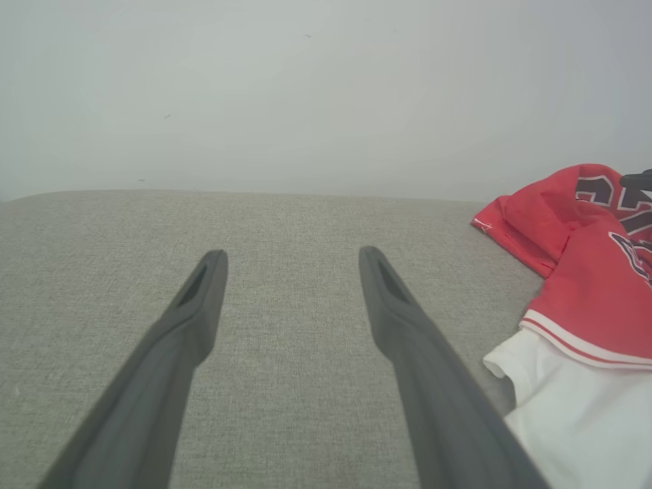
> Looking at this photo, what's the depth of the plain pale wall at (284, 102) in cm? Use a full sentence.
The plain pale wall at (284, 102) has a depth from the camera of 48.5 centimetres.
> Does the point at (244, 270) fall at a range of less than 12 centimetres from the camera? Reply YES or NO.
NO
> am i right that the point at (448, 143) is further from camera than the point at (409, 338)
Reply YES or NO.
YES
> Which sits further from the lens, the point at (121, 267) or the point at (398, 237)? Use a full sentence.
Of the point at (398, 237) and the point at (121, 267), the one with the larger depth is the point at (398, 237).
> Please report the distance between the lens and the point at (13, 280). Report lengths in cm. Use a full sentence.
The distance from the camera to the point at (13, 280) comes out to 24.2 centimetres.
> Find the distance between the point at (453, 193) and the camera. Report lengths in cm. Use a full sentence.
From the lens, the point at (453, 193) is about 59.5 centimetres away.
> Kindly provide the distance between the point at (453, 193) and the plain pale wall at (284, 102). Report lengths in cm. Use a full sentence.
As the crow flies, the point at (453, 193) to the plain pale wall at (284, 102) is 32.8 centimetres.
